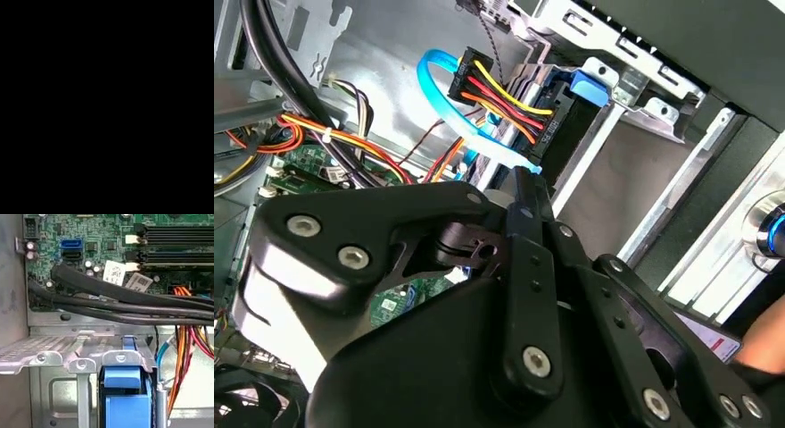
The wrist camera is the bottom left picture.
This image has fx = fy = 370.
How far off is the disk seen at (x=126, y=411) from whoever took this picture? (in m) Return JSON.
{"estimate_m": 0.166}

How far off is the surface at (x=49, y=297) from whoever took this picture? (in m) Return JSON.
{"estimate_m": 0.258}

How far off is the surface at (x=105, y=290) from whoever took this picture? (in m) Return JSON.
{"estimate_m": 0.233}

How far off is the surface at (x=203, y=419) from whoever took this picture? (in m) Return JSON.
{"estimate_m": 0.323}

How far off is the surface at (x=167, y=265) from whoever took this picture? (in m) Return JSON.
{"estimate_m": 0.280}

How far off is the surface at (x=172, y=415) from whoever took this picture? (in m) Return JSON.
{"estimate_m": 0.324}

